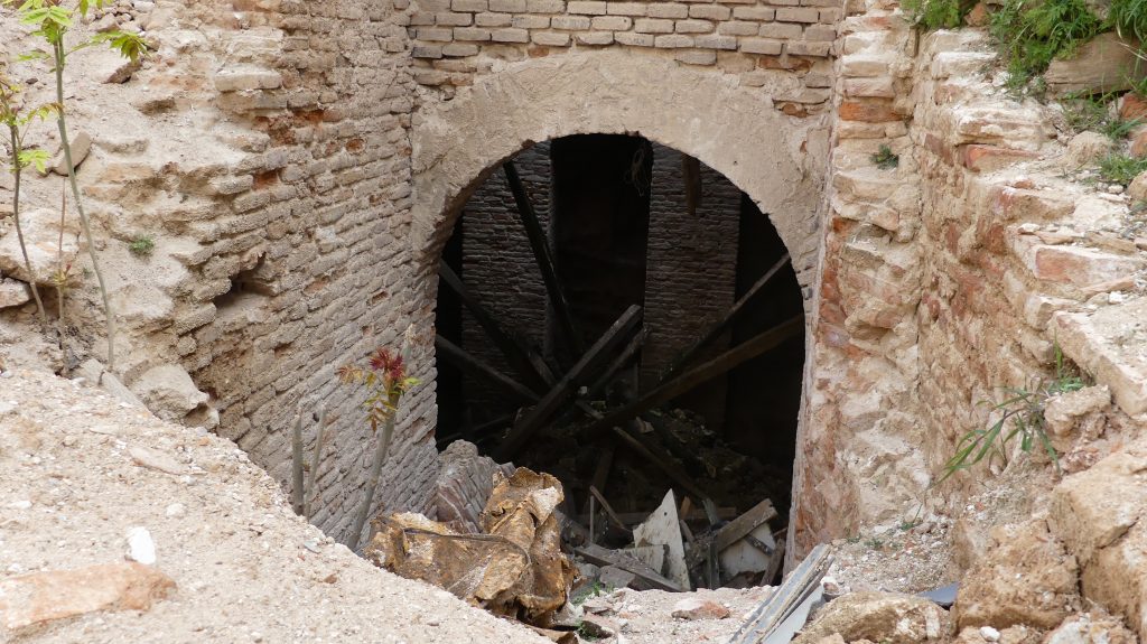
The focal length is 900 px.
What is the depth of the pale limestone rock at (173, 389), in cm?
290.4
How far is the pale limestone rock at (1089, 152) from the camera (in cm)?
257.0
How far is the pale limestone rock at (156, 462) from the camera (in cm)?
223.4
